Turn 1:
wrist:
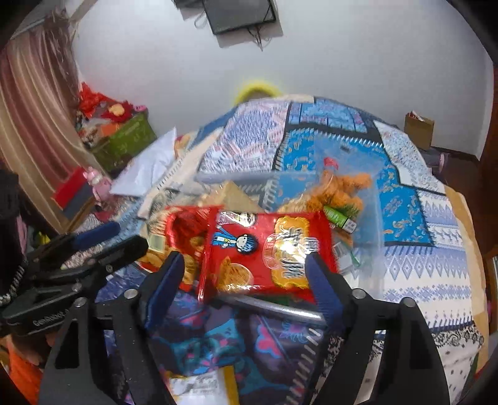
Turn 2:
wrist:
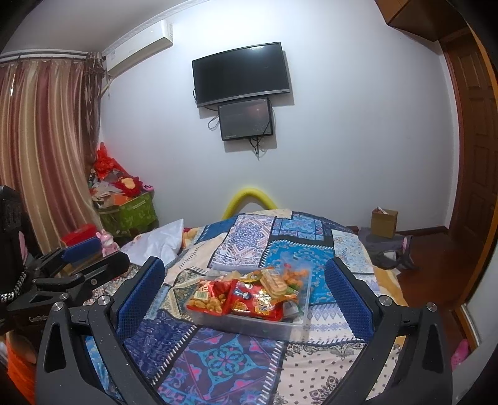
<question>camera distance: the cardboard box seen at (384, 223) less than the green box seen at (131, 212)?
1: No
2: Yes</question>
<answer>2: Yes</answer>
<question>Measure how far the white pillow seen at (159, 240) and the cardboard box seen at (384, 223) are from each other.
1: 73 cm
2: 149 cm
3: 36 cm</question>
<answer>2: 149 cm</answer>
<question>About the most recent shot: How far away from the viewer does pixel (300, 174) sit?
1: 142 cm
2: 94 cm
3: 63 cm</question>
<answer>1: 142 cm</answer>
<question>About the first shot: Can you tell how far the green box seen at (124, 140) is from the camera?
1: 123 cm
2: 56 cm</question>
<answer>1: 123 cm</answer>
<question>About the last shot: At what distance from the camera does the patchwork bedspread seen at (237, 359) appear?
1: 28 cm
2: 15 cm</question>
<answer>1: 28 cm</answer>
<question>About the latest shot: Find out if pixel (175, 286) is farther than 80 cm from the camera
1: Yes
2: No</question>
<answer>2: No</answer>
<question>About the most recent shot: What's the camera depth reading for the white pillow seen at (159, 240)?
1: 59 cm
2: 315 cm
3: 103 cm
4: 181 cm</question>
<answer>3: 103 cm</answer>
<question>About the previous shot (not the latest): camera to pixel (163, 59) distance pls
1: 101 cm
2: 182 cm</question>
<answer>1: 101 cm</answer>
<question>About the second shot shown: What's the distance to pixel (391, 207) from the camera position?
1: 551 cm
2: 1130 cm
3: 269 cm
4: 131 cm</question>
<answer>4: 131 cm</answer>
